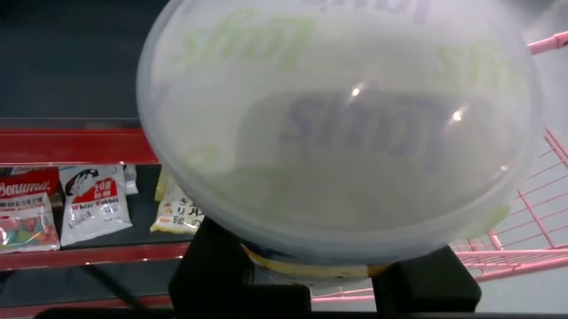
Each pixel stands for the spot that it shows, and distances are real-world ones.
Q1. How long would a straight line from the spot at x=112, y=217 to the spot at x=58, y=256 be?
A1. 5.0 in.

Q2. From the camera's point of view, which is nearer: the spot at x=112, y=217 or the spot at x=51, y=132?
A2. The spot at x=51, y=132.

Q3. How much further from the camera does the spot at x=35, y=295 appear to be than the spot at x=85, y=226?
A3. 11.6 in.

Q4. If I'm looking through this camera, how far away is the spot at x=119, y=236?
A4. 24.5 in.

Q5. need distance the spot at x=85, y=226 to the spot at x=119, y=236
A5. 2.7 in.

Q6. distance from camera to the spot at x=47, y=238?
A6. 23.5 in.

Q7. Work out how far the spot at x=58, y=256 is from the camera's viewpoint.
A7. 23.7 in.

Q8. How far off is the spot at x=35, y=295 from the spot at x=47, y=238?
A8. 19.1 in.

